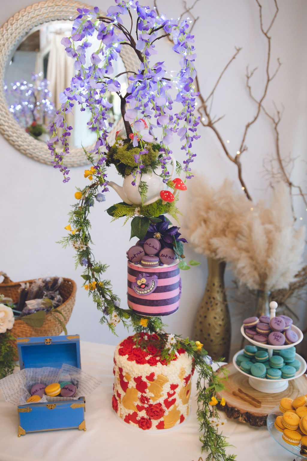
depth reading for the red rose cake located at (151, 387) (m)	1.3
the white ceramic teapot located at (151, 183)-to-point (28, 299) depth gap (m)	0.4
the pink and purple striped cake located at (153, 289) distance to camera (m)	1.3
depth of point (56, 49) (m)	1.8
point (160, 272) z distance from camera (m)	1.3
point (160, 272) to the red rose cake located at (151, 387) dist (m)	0.3
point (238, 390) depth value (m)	1.4
